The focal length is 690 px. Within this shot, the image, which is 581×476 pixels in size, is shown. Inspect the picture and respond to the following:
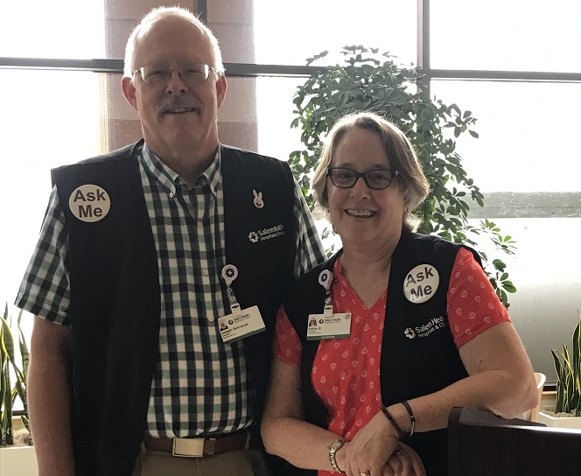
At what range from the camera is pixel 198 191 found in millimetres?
2055

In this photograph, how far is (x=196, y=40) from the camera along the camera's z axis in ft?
6.73

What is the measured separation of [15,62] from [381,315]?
3.71 m

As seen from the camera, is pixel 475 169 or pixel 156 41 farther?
pixel 475 169

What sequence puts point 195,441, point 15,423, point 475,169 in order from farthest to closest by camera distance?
point 475,169 > point 15,423 > point 195,441

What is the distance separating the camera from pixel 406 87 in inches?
151

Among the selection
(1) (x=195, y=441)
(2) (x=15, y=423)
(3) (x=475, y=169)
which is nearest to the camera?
(1) (x=195, y=441)

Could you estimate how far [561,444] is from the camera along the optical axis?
38.5 inches

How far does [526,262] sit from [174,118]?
3.99 metres

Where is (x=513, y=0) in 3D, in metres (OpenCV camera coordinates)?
(1.70, -1.82, 5.26)

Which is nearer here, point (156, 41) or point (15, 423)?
point (156, 41)

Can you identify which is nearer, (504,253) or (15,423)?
(15,423)

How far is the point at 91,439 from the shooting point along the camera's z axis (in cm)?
193

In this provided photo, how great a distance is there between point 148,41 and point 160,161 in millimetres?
358

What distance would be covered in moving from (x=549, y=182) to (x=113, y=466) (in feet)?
14.4

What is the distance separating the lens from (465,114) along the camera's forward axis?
3836 millimetres

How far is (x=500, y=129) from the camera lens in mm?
5254

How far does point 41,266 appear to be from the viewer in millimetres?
1938

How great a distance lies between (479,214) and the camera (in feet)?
17.1

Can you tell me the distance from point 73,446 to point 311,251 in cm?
92

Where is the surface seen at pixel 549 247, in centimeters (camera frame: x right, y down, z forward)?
(200, 7, 531)

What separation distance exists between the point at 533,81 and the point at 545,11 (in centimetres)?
56

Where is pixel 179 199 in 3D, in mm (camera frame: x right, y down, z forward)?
(-327, -115, 2033)
